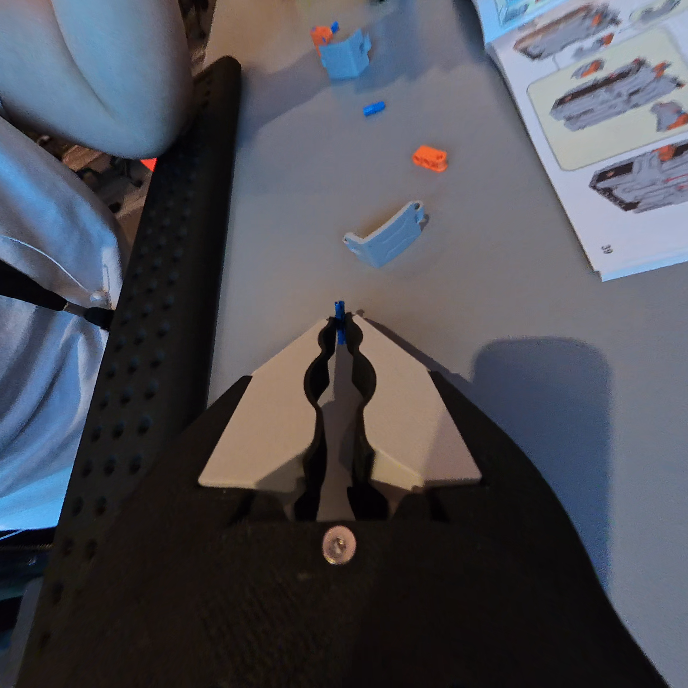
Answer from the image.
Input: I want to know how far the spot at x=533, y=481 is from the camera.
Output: 6.4 cm
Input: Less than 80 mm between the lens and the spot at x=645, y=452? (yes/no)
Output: no
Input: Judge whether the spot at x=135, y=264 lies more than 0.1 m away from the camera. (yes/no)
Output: yes
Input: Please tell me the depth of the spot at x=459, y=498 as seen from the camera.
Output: 6.1 cm
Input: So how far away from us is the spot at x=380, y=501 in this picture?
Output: 12.9 cm
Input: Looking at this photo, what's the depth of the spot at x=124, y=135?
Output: 26.9 cm
